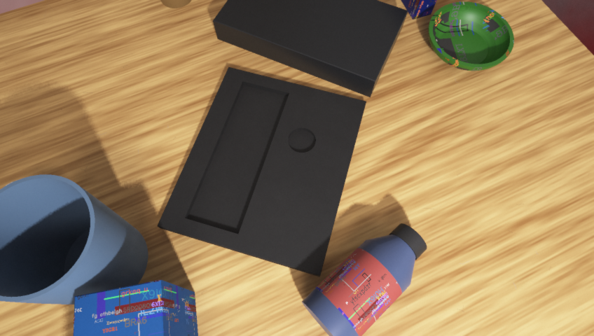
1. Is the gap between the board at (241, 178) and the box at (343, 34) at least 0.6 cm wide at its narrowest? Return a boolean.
true
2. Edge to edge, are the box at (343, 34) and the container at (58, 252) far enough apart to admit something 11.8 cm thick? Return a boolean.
true
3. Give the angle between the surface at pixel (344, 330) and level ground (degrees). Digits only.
28
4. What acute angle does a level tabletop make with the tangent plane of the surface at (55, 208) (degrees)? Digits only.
88
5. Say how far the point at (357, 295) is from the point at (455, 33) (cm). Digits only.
32.4
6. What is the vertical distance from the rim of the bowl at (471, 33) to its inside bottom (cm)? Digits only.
2.1
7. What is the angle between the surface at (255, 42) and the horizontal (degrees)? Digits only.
90
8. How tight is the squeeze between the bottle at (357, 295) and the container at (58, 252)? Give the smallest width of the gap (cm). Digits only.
14.0
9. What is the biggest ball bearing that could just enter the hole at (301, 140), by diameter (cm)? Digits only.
2.8
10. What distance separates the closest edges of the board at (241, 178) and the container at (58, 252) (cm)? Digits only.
1.6
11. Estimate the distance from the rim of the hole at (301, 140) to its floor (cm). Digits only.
0.5
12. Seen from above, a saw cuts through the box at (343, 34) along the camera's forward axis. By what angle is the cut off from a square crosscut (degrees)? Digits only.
25
